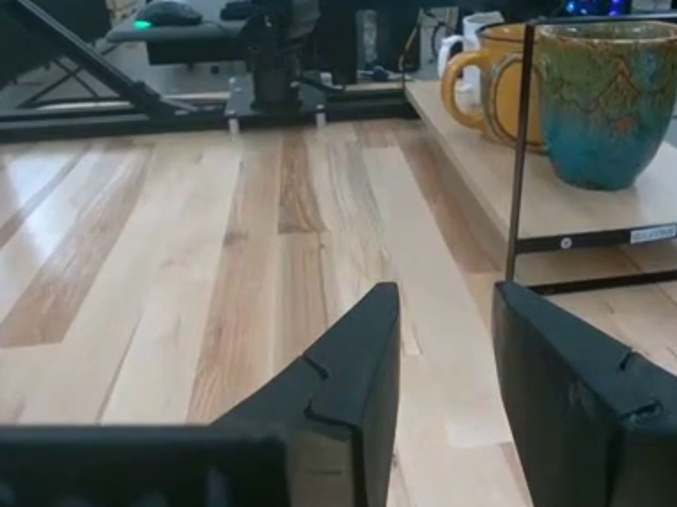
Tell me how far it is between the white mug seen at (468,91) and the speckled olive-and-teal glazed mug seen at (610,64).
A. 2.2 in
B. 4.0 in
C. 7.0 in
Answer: C.
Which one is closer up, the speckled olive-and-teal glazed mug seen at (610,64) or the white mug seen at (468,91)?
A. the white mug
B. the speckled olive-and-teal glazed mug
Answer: B.
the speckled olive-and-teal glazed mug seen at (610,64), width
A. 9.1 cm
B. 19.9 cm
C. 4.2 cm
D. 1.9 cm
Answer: A.
